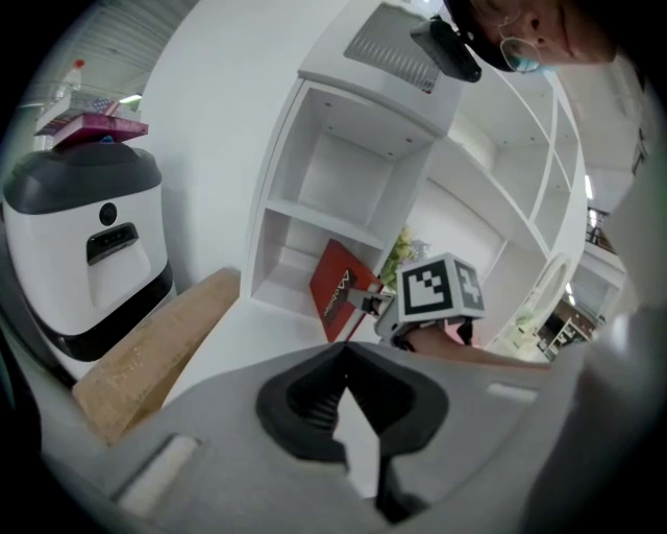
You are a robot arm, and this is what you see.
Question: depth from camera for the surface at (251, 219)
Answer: 0.29 meters

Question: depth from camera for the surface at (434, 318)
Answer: 0.13 meters

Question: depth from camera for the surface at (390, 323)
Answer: 0.17 meters

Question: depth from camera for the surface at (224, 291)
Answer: 0.45 meters

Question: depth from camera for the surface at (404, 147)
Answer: 0.31 meters

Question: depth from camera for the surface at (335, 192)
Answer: 0.49 meters

